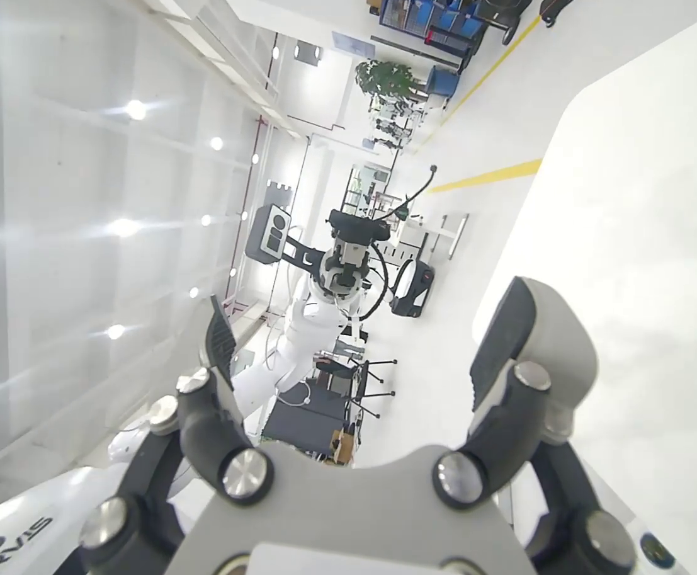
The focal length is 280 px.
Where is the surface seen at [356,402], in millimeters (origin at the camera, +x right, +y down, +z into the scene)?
(117, 1532, 3813)

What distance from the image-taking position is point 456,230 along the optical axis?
2.907m

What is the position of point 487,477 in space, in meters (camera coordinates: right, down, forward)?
(0.029, 0.040, 0.060)

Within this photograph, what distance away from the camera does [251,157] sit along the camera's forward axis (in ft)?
24.973

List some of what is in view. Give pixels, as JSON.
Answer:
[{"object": "curved zip tie", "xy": [422, 186]}]

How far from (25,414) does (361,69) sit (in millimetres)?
7428

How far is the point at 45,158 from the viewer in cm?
351.5

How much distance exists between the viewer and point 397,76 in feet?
15.582

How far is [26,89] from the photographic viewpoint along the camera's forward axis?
10.299 feet

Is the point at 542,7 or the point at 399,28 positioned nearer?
the point at 542,7

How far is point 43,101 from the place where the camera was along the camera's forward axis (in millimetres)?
3323

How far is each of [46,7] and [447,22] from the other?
15.918 ft

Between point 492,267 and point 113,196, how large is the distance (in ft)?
17.958

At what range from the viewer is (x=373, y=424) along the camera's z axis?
389.9 centimetres

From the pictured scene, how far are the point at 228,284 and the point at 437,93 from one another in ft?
22.585

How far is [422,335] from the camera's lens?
3005 millimetres

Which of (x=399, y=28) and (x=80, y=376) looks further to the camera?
(x=80, y=376)

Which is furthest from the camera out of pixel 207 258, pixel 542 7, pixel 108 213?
pixel 207 258
